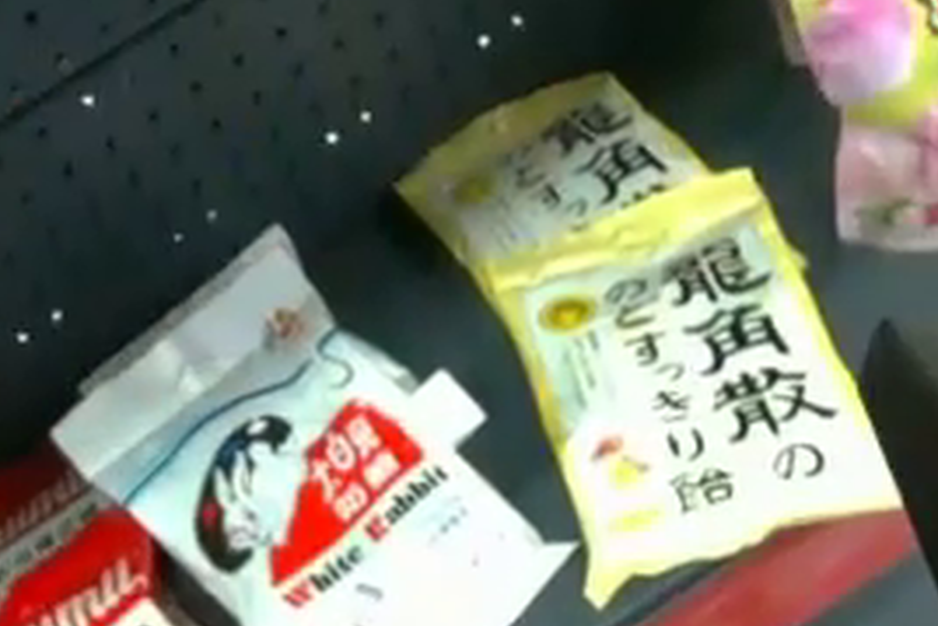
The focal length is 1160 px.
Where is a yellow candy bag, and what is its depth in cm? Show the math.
Location: (687, 379)
Edge pixels: (546, 425), (825, 331)
Span in the image = sqrt((825 - 546)^2 + (425 - 331)^2) = 294 px
Actual span ≈ 12.3 cm
Depth = focal length * actual span / span in the image = 1160 * 12.3 / 294 = 48.5 cm
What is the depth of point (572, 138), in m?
0.603
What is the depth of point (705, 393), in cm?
49.2
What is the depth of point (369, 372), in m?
0.530
